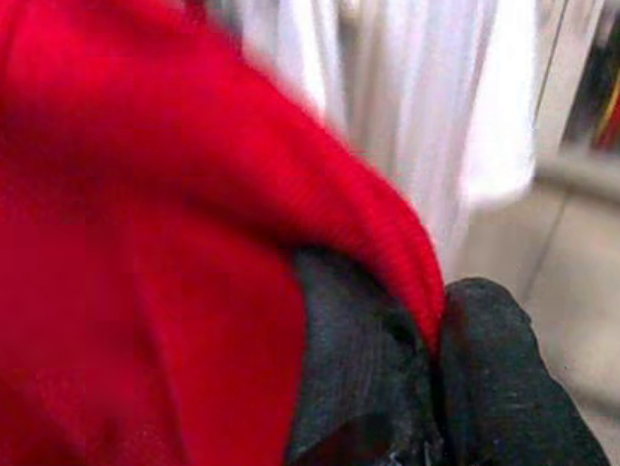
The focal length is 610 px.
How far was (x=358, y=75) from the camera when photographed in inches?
22.37

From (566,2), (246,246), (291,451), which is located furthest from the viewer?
(566,2)

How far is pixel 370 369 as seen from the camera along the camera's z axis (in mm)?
63

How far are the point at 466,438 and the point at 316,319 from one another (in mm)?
22

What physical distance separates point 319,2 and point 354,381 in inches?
17.58

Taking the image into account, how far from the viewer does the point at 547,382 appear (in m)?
0.064

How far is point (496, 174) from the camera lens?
45.8cm

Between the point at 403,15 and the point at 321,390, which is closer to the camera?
the point at 321,390

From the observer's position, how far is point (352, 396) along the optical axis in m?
0.061

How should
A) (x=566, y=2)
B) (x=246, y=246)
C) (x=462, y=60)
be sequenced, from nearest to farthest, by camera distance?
(x=246, y=246), (x=462, y=60), (x=566, y=2)

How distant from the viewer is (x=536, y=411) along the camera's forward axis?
0.060 metres

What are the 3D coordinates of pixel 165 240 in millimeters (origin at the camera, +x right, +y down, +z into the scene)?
(-23, 1, 99)

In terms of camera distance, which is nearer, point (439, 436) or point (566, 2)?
point (439, 436)

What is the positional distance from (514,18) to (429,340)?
38.4cm

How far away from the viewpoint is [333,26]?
48.2cm

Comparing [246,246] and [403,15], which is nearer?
[246,246]

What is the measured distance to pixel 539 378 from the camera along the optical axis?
0.210ft

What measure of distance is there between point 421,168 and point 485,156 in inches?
3.74

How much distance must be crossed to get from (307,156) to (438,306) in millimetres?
26

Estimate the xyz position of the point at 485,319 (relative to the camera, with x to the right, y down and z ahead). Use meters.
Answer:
(0.021, 0.011, 0.071)

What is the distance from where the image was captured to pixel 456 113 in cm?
46.8

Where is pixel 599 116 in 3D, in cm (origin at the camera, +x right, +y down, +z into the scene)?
(55.0, -22.2, 109.9)
